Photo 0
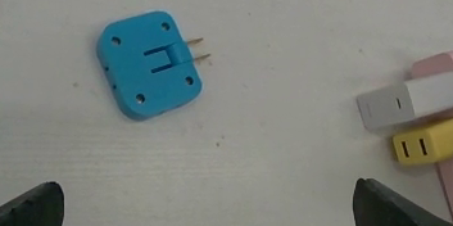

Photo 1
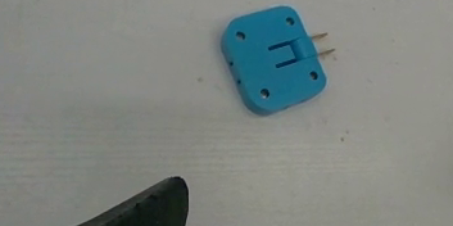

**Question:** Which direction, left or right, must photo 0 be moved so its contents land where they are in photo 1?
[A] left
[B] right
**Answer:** [B]

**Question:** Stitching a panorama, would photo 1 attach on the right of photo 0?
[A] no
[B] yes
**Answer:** [A]

